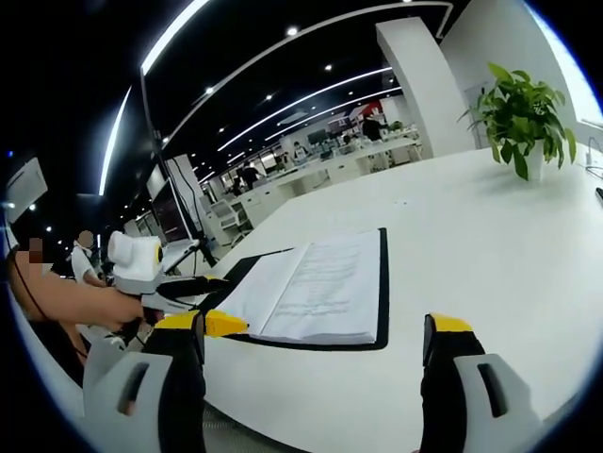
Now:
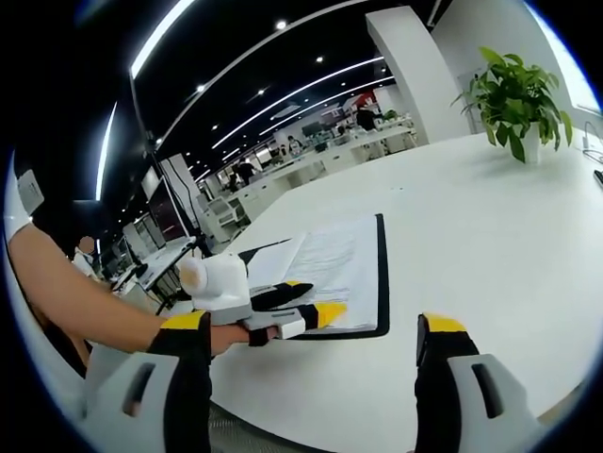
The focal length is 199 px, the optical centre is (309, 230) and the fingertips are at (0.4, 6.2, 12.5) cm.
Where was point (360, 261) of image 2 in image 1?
[362, 275]
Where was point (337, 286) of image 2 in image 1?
[338, 299]
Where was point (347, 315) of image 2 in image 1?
[347, 327]
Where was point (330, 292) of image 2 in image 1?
[331, 304]
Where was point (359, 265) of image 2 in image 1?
[361, 279]
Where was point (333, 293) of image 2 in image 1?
[333, 305]
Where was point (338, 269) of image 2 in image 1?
[340, 282]
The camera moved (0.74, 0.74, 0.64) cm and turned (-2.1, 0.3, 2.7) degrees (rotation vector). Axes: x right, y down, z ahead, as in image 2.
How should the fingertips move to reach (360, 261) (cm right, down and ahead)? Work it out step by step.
Same point in image 1: (362, 275)
Lens distortion: small
Corrected for the turn = (362, 275) rotated by (2.1, -0.3, -2.7) degrees = (362, 265)
Shift in y = 265 - 261 = 4 px, too small to triangulate
Depth by eye ≈ 33.1 cm
Right of the camera ≈ 8.8 cm
Down from the camera ≈ 5.3 cm
From the fingertips = (right, down, depth) - fingertips = (8.8, 5.3, 33.1) - (0.4, 6.2, 12.5) = (8.4, -0.9, 20.6) cm
Would the fingertips close on that exact spot? no
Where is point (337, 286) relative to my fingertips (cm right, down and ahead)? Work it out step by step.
Same point in image 1: (338, 299)
Lens distortion: small
Corrected for the turn = (338, 299) rotated by (2.1, -0.3, -2.7) degrees = (340, 289)
Shift in x = 340 - 337 = 3 px, too small to triangulate
Depth by eye ≈ 30.1 cm
Right of the camera ≈ 4.4 cm
Down from the camera ≈ 8.7 cm
From the fingertips = (right, down, depth) - fingertips = (4.4, 8.7, 30.1) - (0.4, 6.2, 12.5) = (4.0, 2.5, 17.6) cm
Would the fingertips close on that exact spot? no
